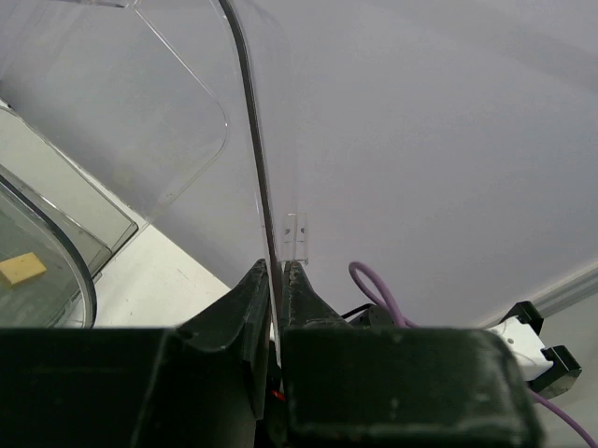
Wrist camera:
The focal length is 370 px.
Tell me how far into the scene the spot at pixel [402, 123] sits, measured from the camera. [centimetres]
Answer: about 60.4 centimetres
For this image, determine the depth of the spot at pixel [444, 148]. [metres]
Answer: about 0.618 metres
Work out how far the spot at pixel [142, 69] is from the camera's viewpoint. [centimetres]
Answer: about 59.0 centimetres
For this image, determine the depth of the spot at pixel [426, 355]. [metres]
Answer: about 0.033 metres
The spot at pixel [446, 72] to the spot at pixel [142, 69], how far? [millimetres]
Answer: about 481 millimetres
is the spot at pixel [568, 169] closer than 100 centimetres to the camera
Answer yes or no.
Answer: yes
